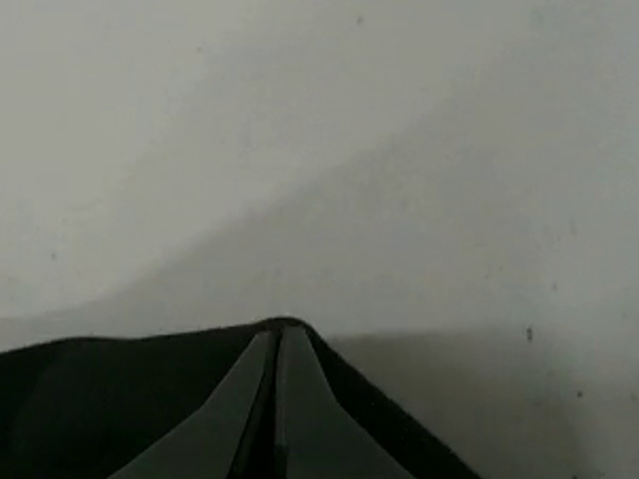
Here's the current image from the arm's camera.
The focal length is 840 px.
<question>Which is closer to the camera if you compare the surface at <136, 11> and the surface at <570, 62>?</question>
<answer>the surface at <570, 62></answer>
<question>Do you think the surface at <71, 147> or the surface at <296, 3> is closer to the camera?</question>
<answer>the surface at <296, 3></answer>
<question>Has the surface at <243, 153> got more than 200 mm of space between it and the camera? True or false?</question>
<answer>true</answer>
